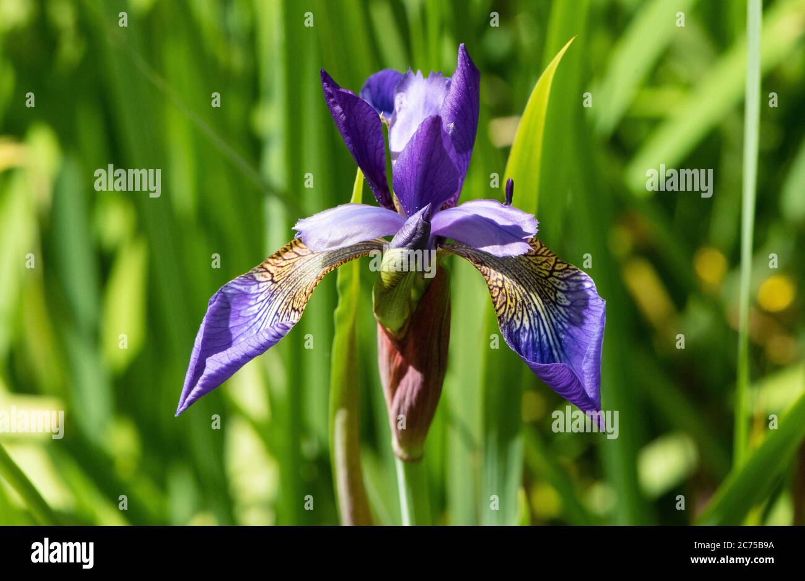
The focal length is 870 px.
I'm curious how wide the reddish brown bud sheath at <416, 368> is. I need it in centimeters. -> About 1.3 centimeters.
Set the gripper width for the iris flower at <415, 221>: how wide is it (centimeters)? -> About 7.1 centimeters.
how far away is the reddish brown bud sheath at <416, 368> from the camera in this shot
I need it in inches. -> About 6.6 inches.
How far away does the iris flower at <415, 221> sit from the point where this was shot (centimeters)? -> About 15.3 centimeters.
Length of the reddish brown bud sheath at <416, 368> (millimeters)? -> About 38 millimeters.
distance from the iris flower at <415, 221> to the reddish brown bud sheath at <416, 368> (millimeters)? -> About 31 millimeters.
